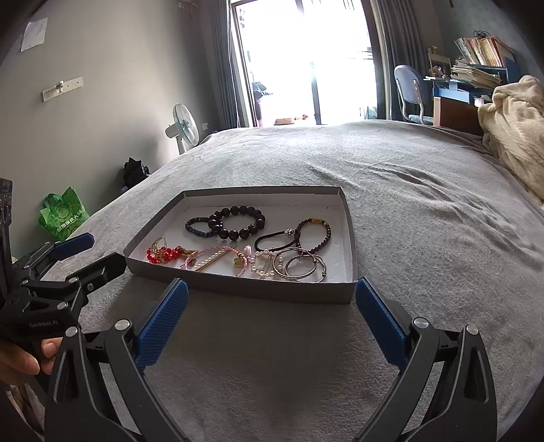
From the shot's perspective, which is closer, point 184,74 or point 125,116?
point 125,116

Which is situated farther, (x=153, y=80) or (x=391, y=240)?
(x=153, y=80)

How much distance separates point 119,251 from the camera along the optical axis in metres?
0.306

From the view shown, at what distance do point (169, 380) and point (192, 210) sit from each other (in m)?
0.305

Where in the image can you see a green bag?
[63, 213]

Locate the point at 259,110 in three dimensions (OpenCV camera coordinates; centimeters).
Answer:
(-12.8, -155.3, 258.5)

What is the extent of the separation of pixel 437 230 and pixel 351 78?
2.511 metres

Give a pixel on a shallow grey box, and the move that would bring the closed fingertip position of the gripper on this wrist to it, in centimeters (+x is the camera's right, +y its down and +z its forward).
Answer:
[238,287], offset (-3.2, 2.8, 7.2)

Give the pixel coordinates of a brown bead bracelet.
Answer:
[315, 235]

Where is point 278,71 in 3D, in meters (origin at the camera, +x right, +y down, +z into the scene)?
(0.128, -2.073, 2.309)

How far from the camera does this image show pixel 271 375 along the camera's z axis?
13.9cm

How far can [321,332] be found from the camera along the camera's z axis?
167 mm

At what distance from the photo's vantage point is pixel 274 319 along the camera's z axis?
187 mm

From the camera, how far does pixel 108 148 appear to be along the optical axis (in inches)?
45.39

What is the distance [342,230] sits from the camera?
276 millimetres

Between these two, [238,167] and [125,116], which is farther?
[125,116]

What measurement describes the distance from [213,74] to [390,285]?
278.6cm

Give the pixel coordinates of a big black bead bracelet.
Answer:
(238, 222)

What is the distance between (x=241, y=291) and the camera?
204mm

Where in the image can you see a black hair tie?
(277, 240)

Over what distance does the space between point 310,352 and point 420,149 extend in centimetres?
71.8

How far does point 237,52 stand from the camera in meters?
1.908
